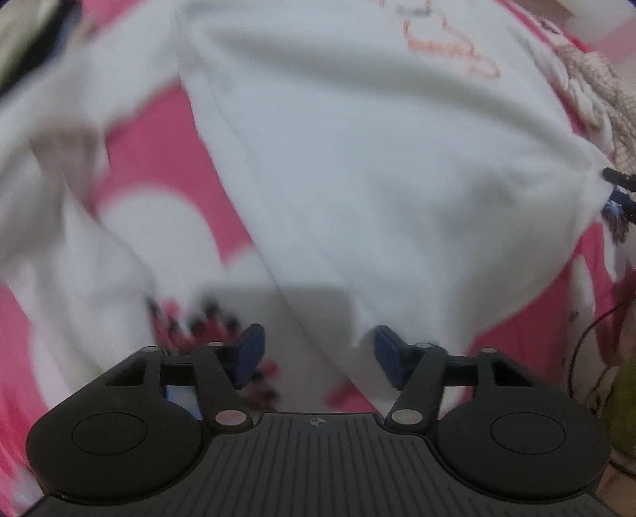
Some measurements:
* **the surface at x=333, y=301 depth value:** 18.3 cm
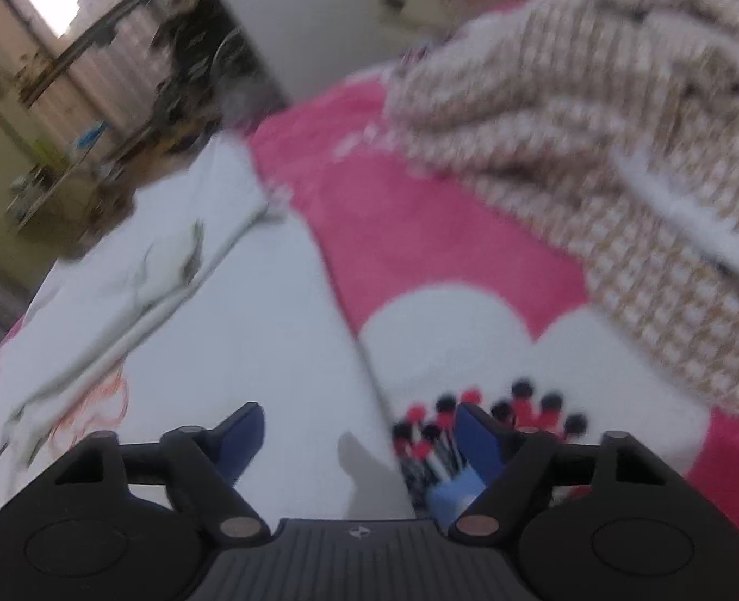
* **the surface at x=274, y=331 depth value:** 24.2 cm
